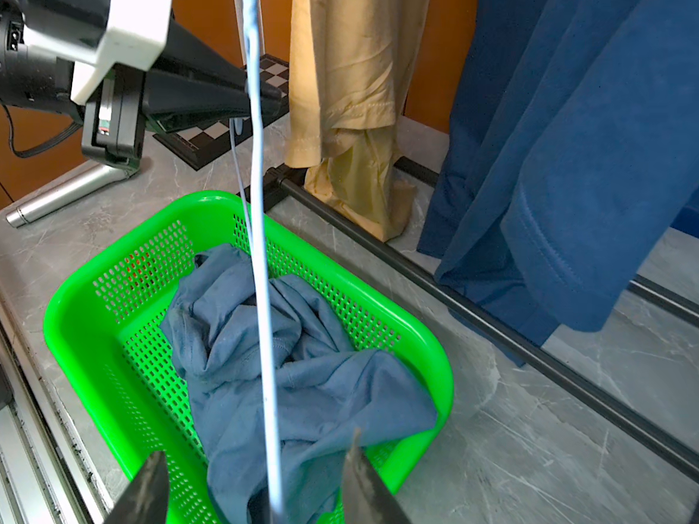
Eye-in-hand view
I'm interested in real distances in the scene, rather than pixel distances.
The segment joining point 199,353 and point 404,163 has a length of 433 mm.
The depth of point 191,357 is 359 mm.
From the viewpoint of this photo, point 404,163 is 657 mm away.
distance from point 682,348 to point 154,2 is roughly 591 mm
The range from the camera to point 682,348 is 521 mm.
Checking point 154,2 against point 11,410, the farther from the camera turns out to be point 11,410.
